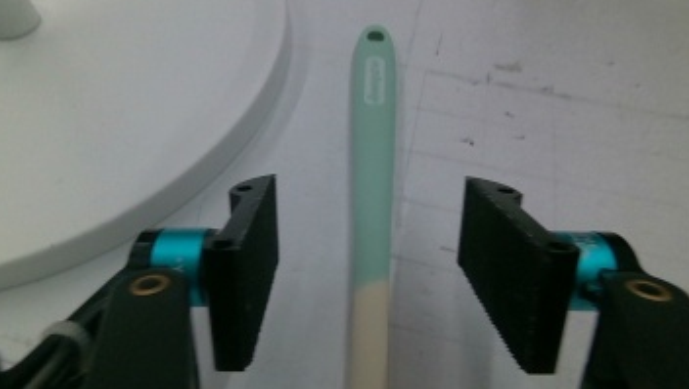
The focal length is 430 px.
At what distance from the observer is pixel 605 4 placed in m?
0.189

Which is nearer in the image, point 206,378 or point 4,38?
point 206,378

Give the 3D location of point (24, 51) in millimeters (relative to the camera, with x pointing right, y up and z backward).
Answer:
(-117, 52, -149)

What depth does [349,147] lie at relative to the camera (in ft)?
0.477

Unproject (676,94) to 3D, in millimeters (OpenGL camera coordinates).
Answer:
(124, 37, -162)

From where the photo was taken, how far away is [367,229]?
127 millimetres

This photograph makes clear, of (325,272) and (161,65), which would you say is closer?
(325,272)

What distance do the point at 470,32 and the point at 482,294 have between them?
12.4cm

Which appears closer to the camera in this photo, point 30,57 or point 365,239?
point 365,239

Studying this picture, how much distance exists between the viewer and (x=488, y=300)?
0.089 m

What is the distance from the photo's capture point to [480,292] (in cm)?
9.9

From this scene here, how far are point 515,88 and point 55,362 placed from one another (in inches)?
6.32

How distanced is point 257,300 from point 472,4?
16.5 centimetres

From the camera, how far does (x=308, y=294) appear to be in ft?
0.389

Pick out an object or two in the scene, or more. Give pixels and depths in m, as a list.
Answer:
- mint-and-cream spatula (370,198): 0.132 m

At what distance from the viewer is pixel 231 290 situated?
2.80 inches

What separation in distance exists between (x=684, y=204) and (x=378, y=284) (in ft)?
0.336

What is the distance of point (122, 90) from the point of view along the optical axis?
0.141m
